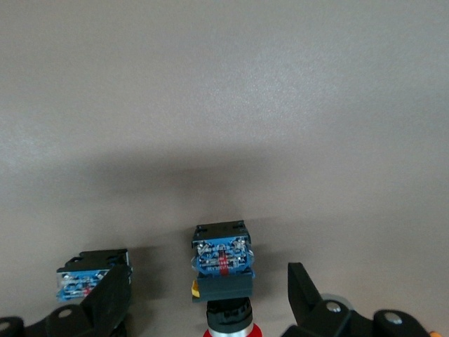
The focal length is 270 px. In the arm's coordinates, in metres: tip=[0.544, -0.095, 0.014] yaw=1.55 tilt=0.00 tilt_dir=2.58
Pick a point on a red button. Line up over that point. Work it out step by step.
Red button: pixel (223, 263)
Spot straight below the gripper: (208, 268)
Offset right in the picture ≈ 0.009 m
Offset up in the picture ≈ 0.004 m
Picture right, in the arm's axes = (cos(yaw), sin(yaw)) = (cos(1.55), sin(1.55)) = (0.021, 1.000)
Picture up, in the arm's axes = (-sin(yaw), cos(yaw)) = (-1.000, 0.021)
Move = offset right × picture right + offset up × picture up = 0.009 × (0.021, 1.000) + 0.004 × (-1.000, 0.021) = (-0.004, 0.009) m
New position = tip + move = (0.544, -0.095) + (-0.004, 0.009) = (0.540, -0.086) m
Length of the move = √((-0.004)² + 0.009²) = 0.010 m
Lined up already (within 0.02 m)? 0.010 < 0.02, so yes
